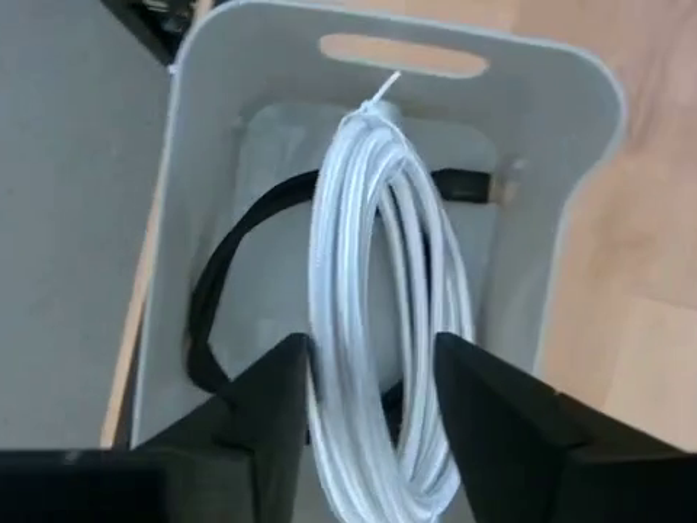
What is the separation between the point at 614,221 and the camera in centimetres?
22.9

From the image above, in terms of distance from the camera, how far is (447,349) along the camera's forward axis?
0.098 meters

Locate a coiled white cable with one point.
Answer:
(373,249)

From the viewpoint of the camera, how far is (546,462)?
0.062 metres

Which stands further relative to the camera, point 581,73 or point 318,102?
point 318,102

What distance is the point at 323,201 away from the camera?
11.5cm

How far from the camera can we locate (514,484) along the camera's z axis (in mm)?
71

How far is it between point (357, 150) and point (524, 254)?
0.337ft

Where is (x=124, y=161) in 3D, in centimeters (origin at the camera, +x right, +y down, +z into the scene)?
(-46.8, -20.7, 95.6)

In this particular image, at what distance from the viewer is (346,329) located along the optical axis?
109 millimetres

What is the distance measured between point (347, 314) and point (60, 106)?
107.8 cm

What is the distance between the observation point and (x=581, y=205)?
22.7cm

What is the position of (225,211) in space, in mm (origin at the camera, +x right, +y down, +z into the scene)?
(-55, -22, 209)

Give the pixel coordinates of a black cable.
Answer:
(212,291)

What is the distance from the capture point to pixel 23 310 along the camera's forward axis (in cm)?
97.3

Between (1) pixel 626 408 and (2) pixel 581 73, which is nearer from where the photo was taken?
(2) pixel 581 73

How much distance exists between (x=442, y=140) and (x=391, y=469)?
15.1 cm

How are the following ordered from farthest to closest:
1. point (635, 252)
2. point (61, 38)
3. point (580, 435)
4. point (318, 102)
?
point (61, 38) → point (635, 252) → point (318, 102) → point (580, 435)

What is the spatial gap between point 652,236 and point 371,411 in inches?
7.49
